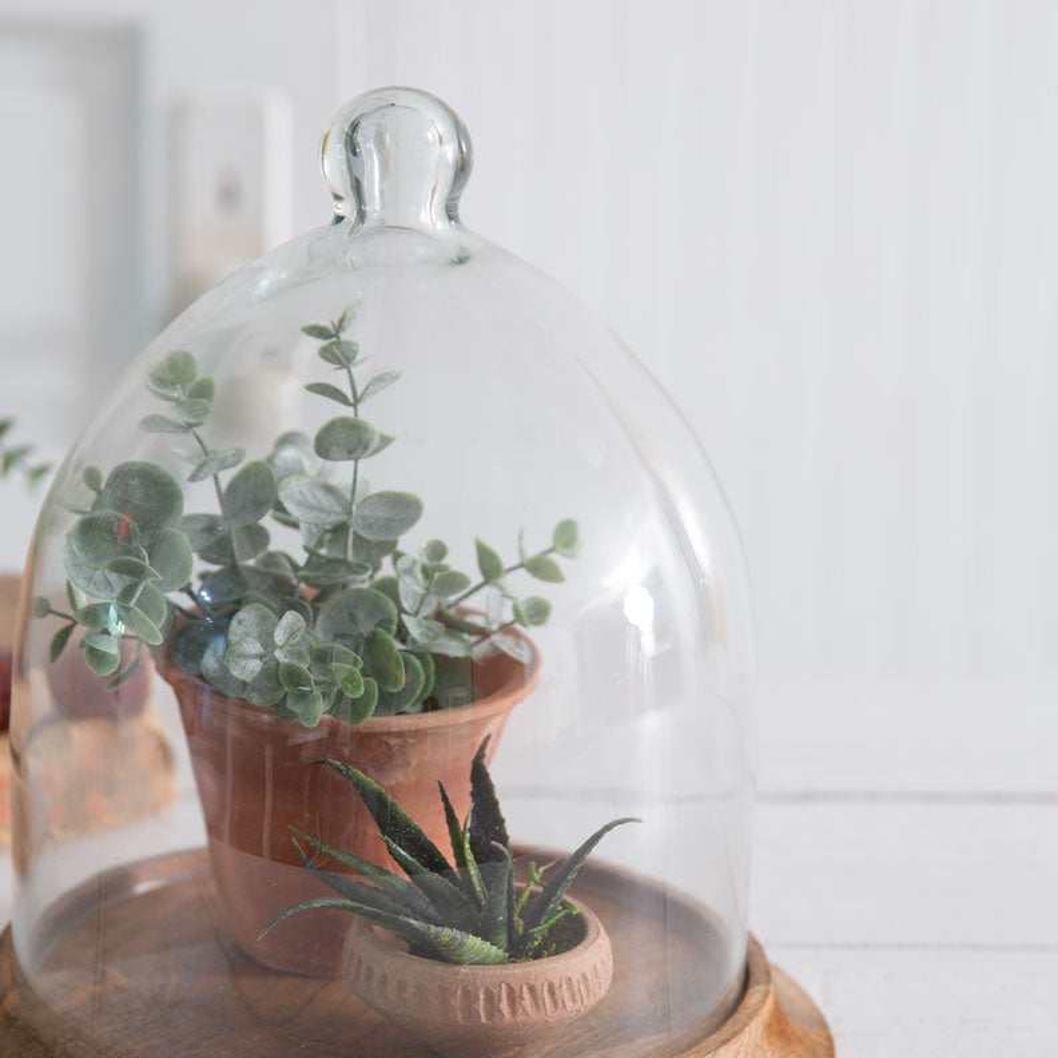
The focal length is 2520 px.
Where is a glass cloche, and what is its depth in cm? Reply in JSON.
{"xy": [384, 763], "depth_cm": 76.8}
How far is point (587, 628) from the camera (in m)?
0.79
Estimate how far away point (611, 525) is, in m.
0.80
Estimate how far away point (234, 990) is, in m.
0.79
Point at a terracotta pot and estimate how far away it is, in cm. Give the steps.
Pixel: (321, 802)
Endpoints: (214, 866), (537, 665)
Apparent span = √((537 − 214)² + (866 − 665)²) = 380 px
Actual span ≈ 11.7 cm
Distance from the camera = focal length × actual span ÷ apparent span = 2520 × 11.7 ÷ 380 = 77.6 cm
